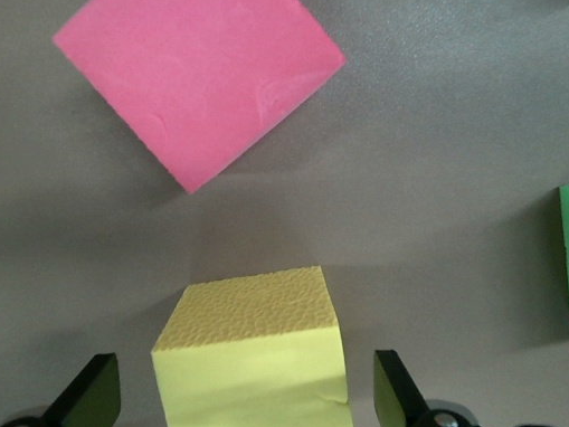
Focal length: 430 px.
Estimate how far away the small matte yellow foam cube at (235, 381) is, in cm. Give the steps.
Physical span ≈ 6.0 cm
Opposite edges: (159, 392), (343, 366)
Span in pixels = √((343 - 159)² + (392 - 366)²) = 186 px
Distance = focal length · physical span / span in pixels = 430 · 6.0 / 186 = 13.9 cm
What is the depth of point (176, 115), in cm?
12.4
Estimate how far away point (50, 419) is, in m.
0.112
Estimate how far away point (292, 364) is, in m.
0.135
